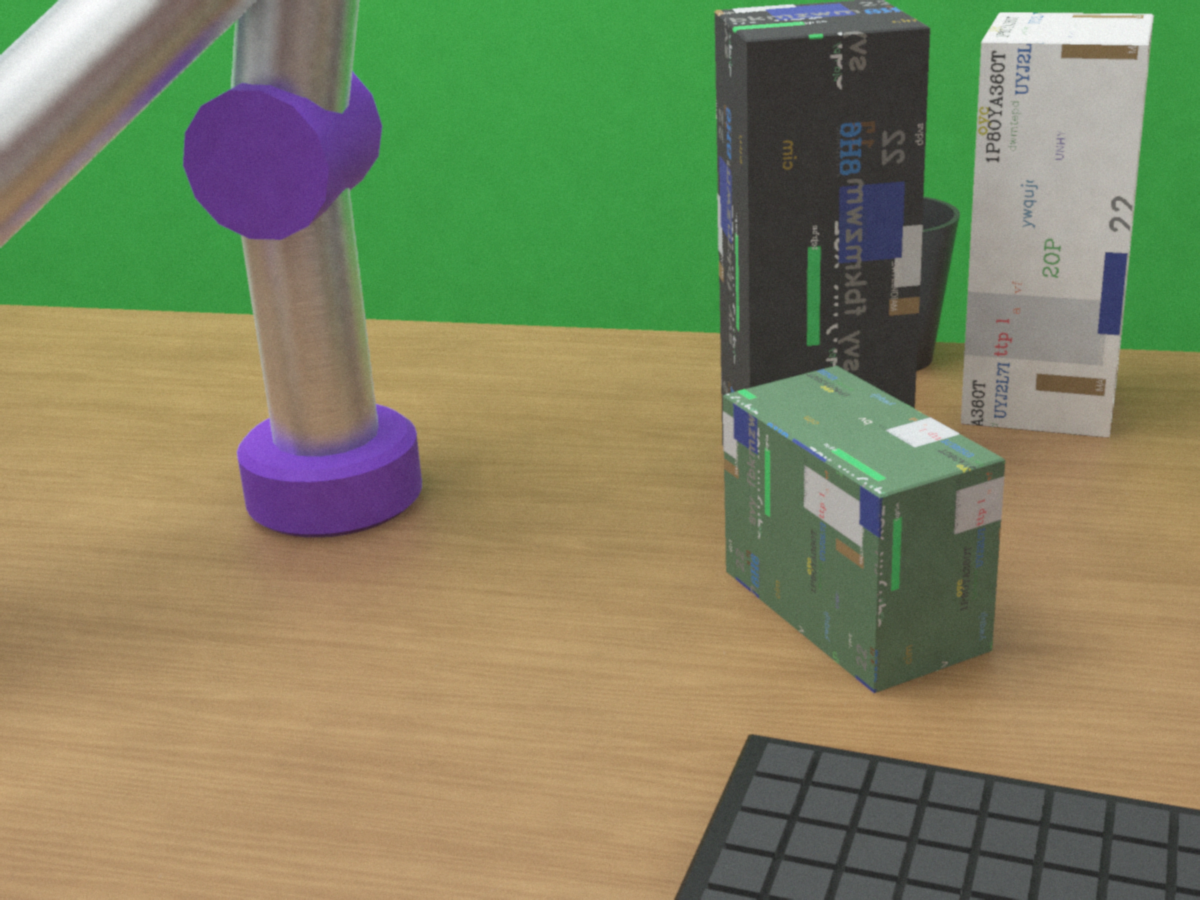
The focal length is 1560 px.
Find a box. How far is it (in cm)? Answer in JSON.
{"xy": [820, 191], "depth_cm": 66.1}
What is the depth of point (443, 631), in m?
0.641
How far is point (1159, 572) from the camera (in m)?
0.655
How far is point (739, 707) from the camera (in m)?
0.582
